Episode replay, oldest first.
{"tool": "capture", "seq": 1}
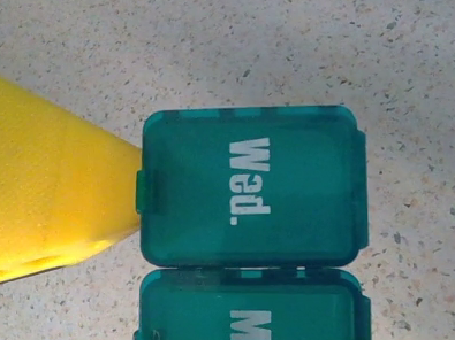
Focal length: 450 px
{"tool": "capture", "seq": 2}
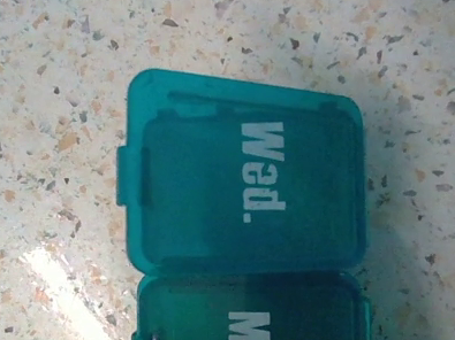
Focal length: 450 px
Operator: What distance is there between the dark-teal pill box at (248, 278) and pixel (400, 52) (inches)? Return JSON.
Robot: {"estimate_in": 2.4}
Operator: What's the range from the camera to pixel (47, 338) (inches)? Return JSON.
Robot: {"estimate_in": 4.1}
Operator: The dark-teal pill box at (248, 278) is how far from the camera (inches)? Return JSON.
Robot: {"estimate_in": 2.9}
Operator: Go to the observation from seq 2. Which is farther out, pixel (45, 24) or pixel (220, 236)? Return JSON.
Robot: {"estimate": "pixel (45, 24)"}
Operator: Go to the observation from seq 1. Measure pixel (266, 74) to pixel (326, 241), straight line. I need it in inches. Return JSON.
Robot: {"estimate_in": 8.2}
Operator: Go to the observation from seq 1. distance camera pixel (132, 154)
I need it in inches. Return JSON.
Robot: {"estimate_in": 3.6}
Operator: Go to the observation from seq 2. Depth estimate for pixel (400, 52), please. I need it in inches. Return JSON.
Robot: {"estimate_in": 3.9}
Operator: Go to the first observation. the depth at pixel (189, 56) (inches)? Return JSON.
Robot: {"estimate_in": 12.1}
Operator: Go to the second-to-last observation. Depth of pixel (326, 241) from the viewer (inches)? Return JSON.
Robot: {"estimate_in": 2.9}
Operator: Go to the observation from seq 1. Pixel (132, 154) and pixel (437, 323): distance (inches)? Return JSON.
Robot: {"estimate_in": 5.9}
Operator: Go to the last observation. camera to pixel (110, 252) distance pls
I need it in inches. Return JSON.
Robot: {"estimate_in": 4.2}
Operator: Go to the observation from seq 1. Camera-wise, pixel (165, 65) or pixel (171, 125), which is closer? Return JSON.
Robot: {"estimate": "pixel (171, 125)"}
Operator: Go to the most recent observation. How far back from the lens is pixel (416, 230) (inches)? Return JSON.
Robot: {"estimate_in": 3.6}
